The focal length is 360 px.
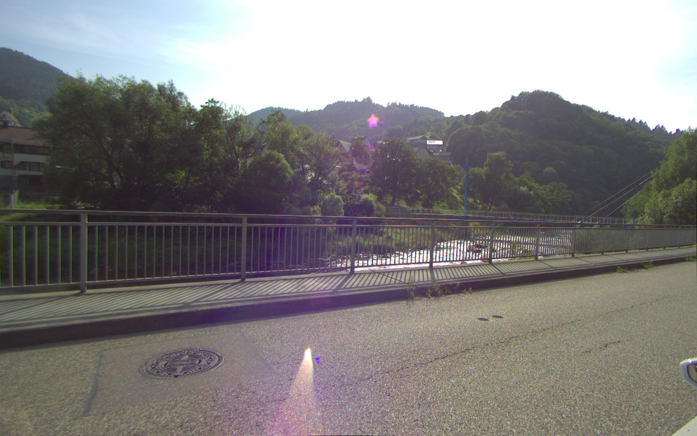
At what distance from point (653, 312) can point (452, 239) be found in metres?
4.43

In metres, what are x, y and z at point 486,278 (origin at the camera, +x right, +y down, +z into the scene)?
(3.08, 1.26, 8.11)

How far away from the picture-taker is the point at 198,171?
127ft

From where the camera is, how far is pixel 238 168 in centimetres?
4431

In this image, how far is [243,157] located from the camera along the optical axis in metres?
45.4

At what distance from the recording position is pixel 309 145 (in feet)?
167

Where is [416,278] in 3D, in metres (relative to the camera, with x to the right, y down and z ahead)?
(1.34, 1.15, 7.37)

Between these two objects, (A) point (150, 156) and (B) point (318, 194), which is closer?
(A) point (150, 156)

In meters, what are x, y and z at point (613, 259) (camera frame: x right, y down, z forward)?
(8.91, 1.26, 12.15)

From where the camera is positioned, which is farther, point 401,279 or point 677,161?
point 677,161

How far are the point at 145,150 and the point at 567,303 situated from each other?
3921 centimetres

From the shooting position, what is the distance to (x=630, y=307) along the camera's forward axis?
631 centimetres

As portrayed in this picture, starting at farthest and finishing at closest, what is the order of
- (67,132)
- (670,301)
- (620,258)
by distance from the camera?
1. (67,132)
2. (620,258)
3. (670,301)

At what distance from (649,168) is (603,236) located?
2071 inches

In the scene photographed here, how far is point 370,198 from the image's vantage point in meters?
59.7

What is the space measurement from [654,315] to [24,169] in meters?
77.1

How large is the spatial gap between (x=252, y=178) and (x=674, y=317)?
37.4 m

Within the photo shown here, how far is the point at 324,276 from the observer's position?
23.2 feet

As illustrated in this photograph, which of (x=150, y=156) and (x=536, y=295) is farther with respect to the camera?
(x=150, y=156)

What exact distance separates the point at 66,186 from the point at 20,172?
2548 centimetres

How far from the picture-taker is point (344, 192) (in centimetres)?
6180

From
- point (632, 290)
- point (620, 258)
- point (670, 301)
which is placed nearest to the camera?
point (670, 301)

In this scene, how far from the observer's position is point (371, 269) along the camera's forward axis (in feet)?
26.2
